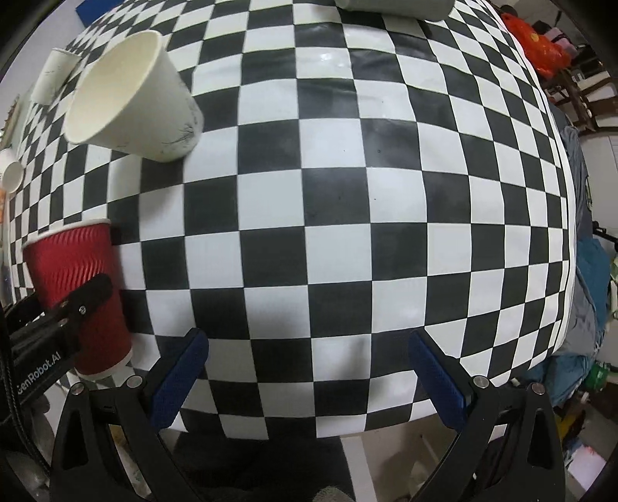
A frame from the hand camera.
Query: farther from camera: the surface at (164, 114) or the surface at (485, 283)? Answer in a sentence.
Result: Of the surface at (164, 114) and the surface at (485, 283), the more remote from the camera is the surface at (485, 283).
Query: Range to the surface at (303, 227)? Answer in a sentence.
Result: In this image, the depth of the surface at (303, 227) is roughly 160 mm.
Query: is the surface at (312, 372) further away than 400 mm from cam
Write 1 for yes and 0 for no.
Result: 0
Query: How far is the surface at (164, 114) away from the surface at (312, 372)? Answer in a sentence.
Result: distance from the surface at (164, 114) to the surface at (312, 372) is roughly 202 mm
